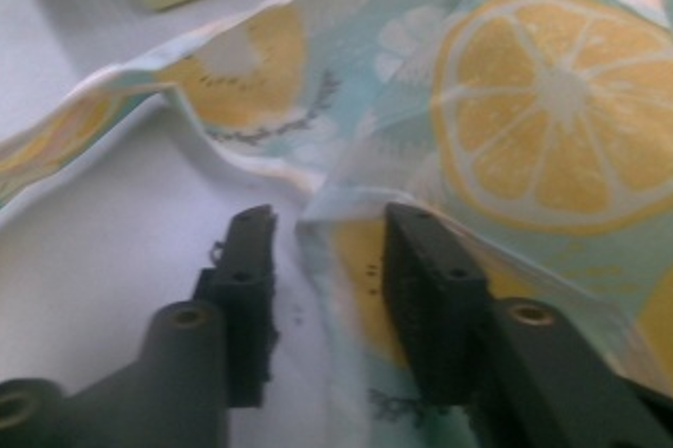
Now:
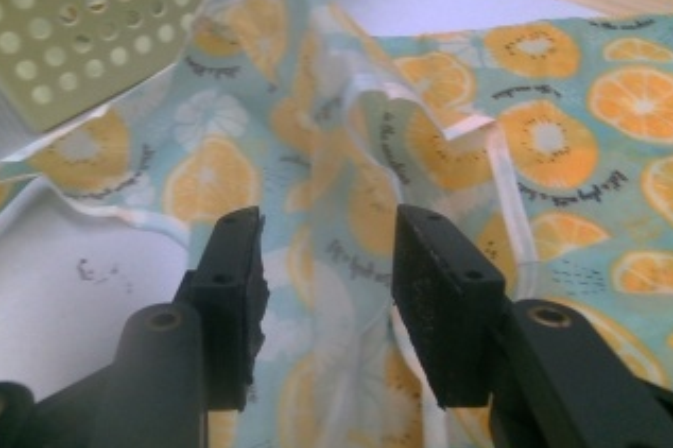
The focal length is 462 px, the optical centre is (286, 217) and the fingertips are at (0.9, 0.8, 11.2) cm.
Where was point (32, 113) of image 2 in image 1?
out of view
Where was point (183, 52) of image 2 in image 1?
out of view
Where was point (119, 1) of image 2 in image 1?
out of view
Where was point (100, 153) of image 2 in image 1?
[259, 71]
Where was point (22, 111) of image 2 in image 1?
out of view
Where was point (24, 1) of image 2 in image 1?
out of view
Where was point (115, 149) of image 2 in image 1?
[281, 68]
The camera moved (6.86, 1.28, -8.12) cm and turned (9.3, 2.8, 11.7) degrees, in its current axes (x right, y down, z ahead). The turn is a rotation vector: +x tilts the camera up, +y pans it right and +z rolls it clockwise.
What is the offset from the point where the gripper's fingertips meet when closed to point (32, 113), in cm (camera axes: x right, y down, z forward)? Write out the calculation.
In image 1: out of view, so can't triangulate
Estimated depth: about 23.9 cm
Right of the camera: about -13.3 cm
Down from the camera: about -5.4 cm
Offset = (right, down, depth) - fingertips = (-13.3, -5.4, 23.9) - (0.9, 0.8, 11.2) = (-14.2, -6.2, 12.7) cm
If I closed now, would that point be between the fingertips? no
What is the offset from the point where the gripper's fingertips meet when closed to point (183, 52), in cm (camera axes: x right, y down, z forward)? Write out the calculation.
In image 1: out of view, so can't triangulate
Estimated depth: about 22.0 cm
Right of the camera = (x - centre x) * depth / focal length = (183 - 286) * 22.0 / 462 = -4.9 cm
Down from the camera = (y - centre y) * depth / focal length = (52 - 217) * 22.0 / 462 = -7.9 cm
Offset = (right, down, depth) - fingertips = (-4.9, -7.9, 22.0) - (0.9, 0.8, 11.2) = (-5.8, -8.7, 10.8) cm
If I closed now, would that point be between the fingertips? no
